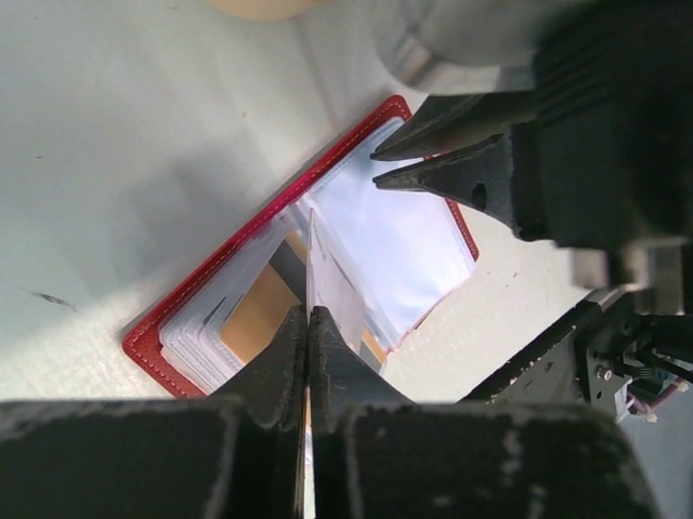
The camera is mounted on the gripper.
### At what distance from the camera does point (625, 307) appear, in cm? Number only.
36.0

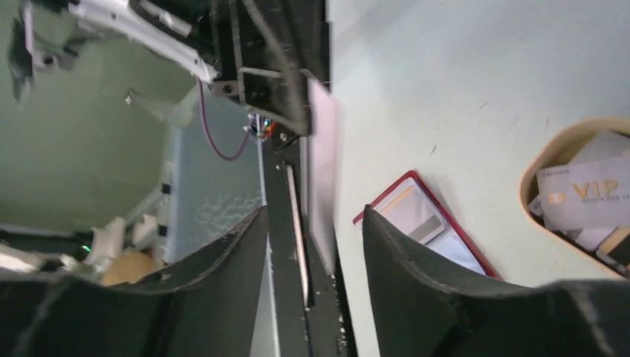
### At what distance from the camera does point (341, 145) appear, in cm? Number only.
48.8

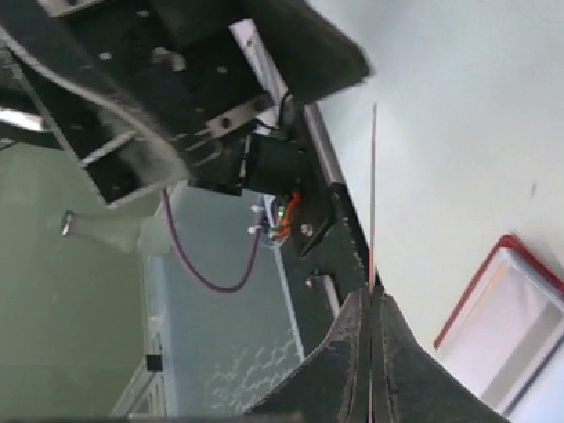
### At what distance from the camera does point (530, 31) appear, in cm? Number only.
41.6

